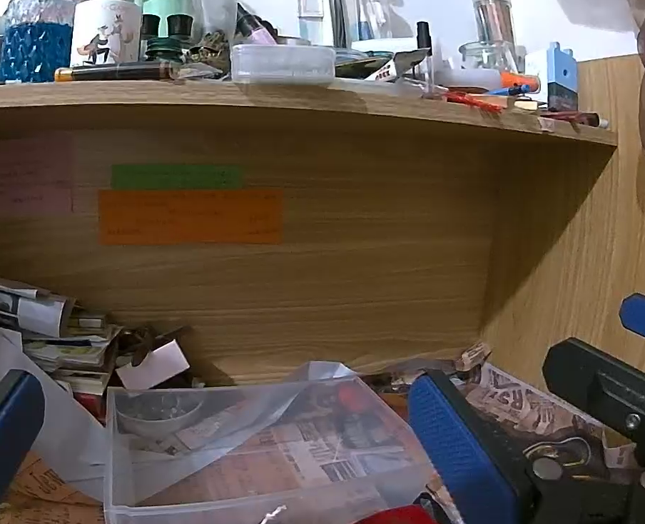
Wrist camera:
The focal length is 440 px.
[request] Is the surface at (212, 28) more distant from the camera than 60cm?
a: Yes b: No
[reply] b
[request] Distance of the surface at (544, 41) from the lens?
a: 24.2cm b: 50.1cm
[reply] b
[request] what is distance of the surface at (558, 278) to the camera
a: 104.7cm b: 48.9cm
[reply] b
